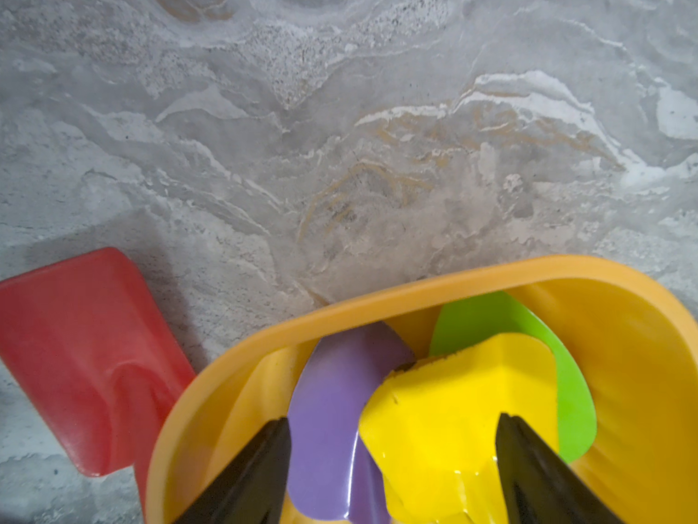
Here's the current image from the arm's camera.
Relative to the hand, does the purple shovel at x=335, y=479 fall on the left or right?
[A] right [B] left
[B]
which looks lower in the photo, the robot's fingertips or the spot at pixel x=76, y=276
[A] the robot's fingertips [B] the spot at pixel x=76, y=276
[A]
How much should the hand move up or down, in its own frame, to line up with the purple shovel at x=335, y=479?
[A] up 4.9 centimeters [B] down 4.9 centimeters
[B]
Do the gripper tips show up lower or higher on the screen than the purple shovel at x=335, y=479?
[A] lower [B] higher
[B]
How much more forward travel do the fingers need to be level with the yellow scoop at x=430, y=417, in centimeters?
1.0 centimeters
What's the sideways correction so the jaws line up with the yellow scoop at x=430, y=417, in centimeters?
right 1.3 centimeters
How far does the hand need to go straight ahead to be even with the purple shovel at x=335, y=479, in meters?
0.013 meters
